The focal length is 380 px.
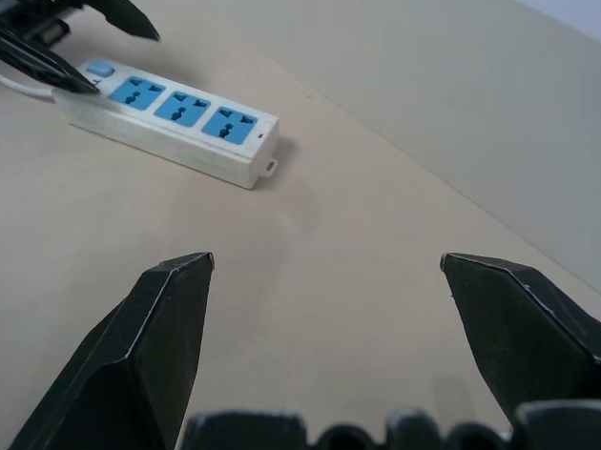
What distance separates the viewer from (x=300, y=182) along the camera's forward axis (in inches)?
12.45

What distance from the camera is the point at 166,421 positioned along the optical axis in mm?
66

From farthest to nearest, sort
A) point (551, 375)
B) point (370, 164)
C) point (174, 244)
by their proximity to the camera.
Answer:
1. point (370, 164)
2. point (174, 244)
3. point (551, 375)

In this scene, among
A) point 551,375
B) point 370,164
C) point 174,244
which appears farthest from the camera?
point 370,164

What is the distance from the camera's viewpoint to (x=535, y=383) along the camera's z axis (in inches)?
2.69

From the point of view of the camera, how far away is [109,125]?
0.979 ft

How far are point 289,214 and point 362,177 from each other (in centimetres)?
7.9

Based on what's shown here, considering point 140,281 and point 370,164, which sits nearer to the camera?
point 140,281

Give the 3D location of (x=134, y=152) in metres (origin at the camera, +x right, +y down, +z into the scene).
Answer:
(-0.137, -0.060, 0.308)

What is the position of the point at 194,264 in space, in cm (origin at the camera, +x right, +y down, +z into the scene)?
(-2.5, 0.9, 8.7)

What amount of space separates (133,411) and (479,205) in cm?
33.4

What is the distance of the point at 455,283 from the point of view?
97mm

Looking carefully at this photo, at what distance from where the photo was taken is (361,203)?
31.4 centimetres

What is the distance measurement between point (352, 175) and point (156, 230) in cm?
16.7

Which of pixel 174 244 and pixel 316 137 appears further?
pixel 316 137

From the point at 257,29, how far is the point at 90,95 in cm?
23.0

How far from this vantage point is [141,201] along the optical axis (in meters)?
0.281

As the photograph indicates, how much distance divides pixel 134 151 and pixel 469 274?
0.292 m

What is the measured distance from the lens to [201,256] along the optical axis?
0.307 ft

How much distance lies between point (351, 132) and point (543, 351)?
1.038 ft

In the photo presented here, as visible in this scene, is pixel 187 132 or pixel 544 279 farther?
pixel 187 132

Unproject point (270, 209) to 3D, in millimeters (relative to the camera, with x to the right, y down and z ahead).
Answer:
(-23, -12, 296)

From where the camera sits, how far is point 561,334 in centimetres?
6.2
